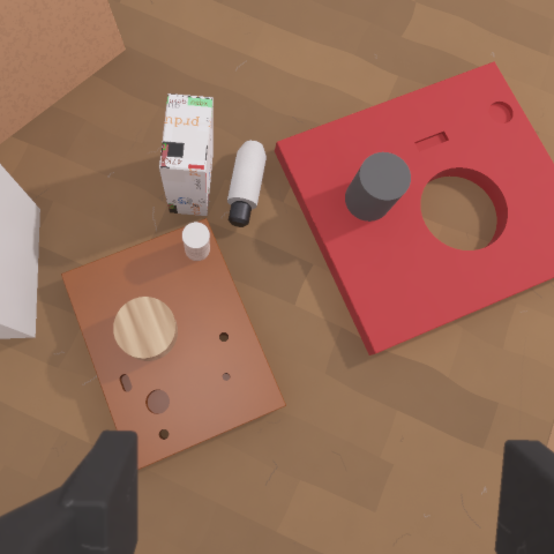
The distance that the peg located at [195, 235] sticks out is 3 centimeters.
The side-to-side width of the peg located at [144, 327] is 3 centimeters.
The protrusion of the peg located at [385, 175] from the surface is 4 centimeters.
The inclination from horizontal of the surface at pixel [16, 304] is 90°.
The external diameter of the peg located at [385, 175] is 3 centimeters.
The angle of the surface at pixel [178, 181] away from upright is 0°.
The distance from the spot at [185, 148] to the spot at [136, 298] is 9 centimeters.
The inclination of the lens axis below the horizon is 75°.
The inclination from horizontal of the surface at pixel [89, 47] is 79°.
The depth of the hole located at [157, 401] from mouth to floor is 1 centimeter.
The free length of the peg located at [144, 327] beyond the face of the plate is 2 centimeters.
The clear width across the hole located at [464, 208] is 5 centimeters.
